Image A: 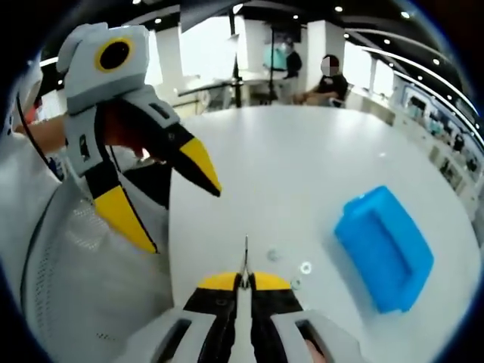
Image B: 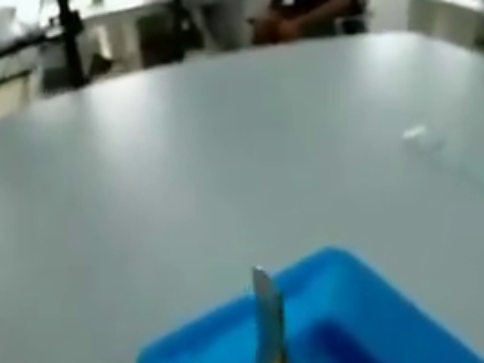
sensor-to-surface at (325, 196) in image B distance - 329 millimetres
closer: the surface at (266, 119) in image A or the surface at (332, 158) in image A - the surface at (332, 158) in image A
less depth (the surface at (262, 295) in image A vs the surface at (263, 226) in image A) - the surface at (262, 295) in image A
